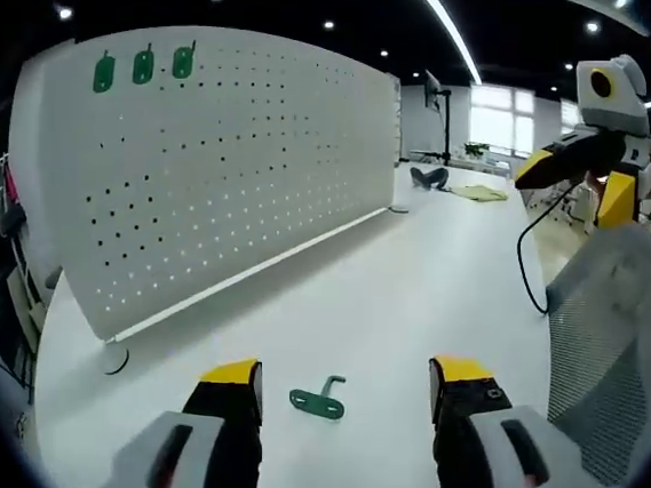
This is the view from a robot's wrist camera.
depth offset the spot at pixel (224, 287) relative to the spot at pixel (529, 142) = -128.2 inches
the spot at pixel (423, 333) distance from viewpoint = 9.2 inches
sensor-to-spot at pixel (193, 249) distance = 11.2 inches
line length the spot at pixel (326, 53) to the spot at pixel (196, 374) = 20.3 inches
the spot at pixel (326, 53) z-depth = 13.4 inches
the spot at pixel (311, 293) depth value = 12.5 inches
